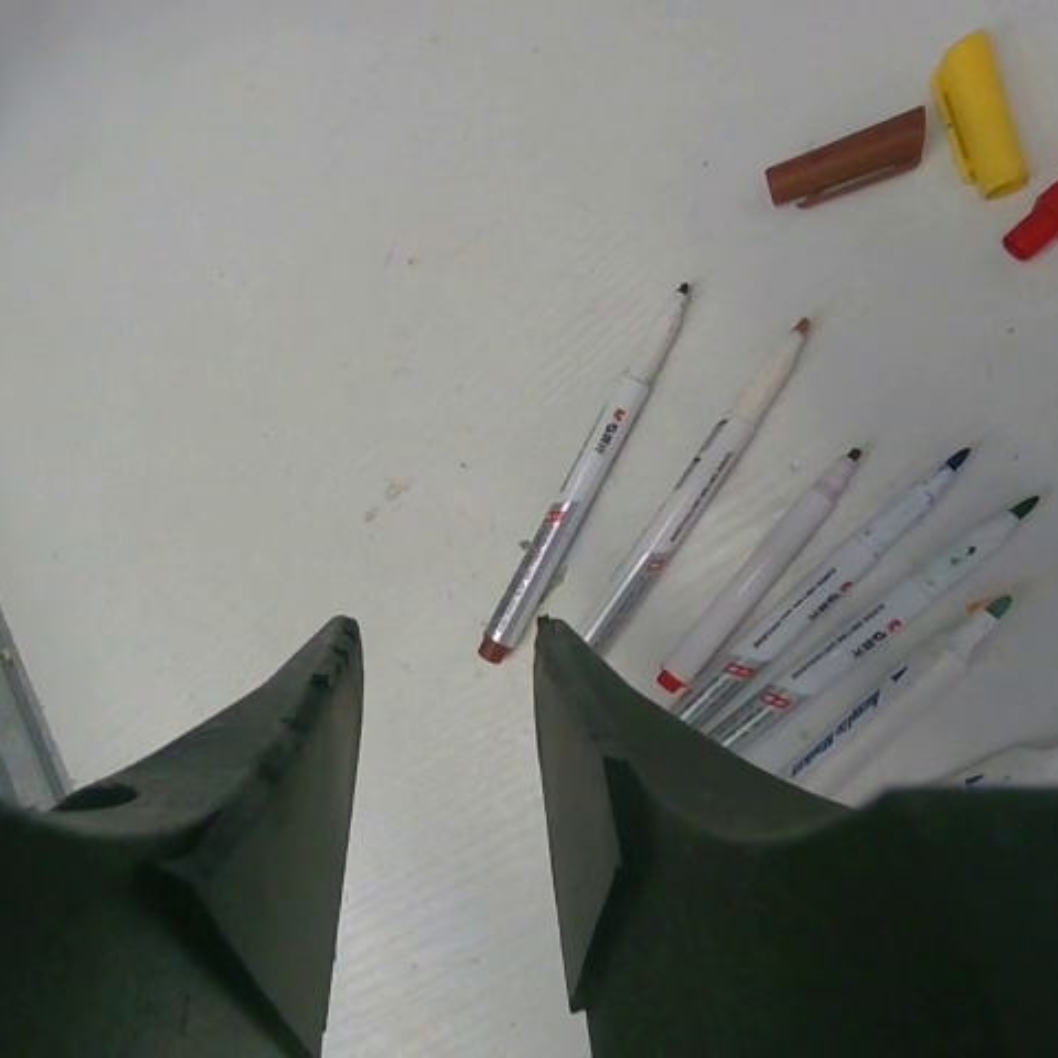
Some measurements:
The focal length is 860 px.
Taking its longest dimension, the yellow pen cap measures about 4.2 centimetres.
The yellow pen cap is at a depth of 22.1 centimetres.
